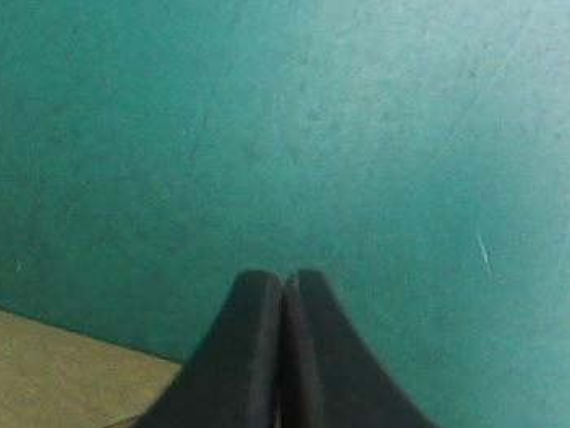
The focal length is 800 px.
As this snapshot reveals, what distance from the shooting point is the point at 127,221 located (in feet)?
0.907

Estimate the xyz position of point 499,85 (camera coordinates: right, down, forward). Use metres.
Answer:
(0.065, -0.039, 0.241)

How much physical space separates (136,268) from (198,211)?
0.030 m

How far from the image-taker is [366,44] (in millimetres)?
248

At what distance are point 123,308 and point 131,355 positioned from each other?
19 mm

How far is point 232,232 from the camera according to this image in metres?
0.268

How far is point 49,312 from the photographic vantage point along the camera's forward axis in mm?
288

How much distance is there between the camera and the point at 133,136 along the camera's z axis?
272 millimetres

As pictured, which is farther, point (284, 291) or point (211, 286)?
point (211, 286)

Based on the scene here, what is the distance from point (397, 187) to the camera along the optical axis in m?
0.253

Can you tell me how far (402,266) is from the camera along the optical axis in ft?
0.841

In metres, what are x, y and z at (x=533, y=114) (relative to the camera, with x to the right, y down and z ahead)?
(0.075, -0.030, 0.240)

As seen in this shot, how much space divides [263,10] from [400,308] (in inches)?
4.13

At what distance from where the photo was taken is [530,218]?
9.65 inches

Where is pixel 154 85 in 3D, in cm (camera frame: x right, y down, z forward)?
(-4.4, -4.3, 26.7)

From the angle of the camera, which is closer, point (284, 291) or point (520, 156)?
point (284, 291)

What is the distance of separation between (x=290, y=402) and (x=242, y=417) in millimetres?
20

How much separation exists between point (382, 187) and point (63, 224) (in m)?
0.113

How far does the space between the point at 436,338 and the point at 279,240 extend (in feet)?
0.189

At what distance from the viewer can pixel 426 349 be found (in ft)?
0.848
